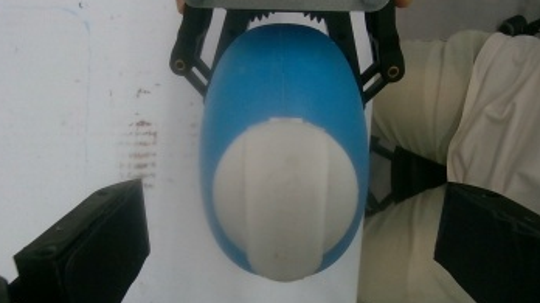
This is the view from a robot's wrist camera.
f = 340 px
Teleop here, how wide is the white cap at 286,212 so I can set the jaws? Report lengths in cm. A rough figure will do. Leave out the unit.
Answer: 4
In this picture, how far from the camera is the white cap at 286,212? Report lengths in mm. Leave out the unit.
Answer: 79
